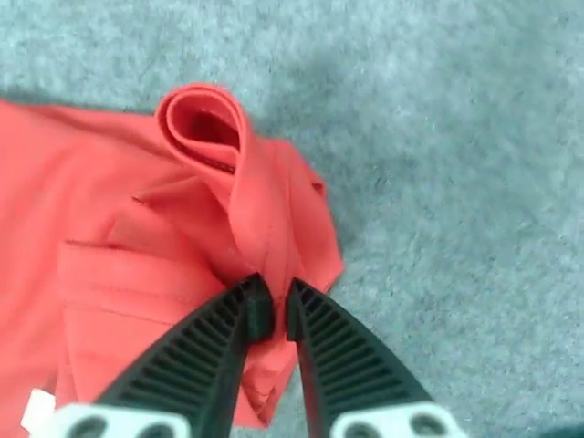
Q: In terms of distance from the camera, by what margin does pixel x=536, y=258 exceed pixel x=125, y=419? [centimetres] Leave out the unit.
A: 13.7
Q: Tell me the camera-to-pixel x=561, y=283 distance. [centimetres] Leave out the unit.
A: 21.2
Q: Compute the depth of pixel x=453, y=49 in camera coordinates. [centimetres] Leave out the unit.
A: 18.9
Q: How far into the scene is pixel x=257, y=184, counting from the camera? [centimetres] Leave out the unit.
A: 12.8
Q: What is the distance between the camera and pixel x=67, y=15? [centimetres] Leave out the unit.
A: 17.3
